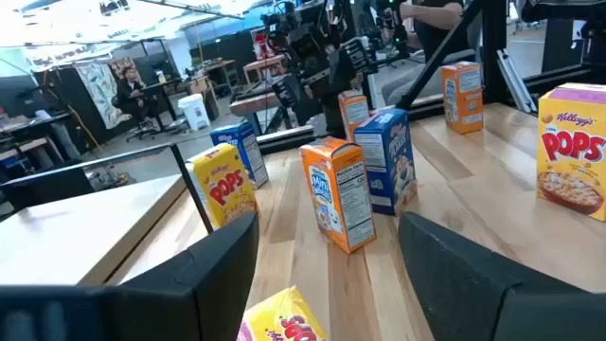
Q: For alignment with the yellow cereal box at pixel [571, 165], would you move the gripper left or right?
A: Looks like right.
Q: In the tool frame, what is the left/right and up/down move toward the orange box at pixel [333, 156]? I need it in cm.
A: It's 1.9 centimetres right and 3.7 centimetres down.
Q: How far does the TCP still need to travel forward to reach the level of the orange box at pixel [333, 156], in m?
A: 0.206 metres ahead.
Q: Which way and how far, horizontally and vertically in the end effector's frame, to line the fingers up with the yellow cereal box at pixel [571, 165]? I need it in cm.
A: You'd move 26.5 centimetres right and 4.4 centimetres down.
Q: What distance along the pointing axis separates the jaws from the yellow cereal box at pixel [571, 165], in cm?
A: Approximately 20.2 centimetres.
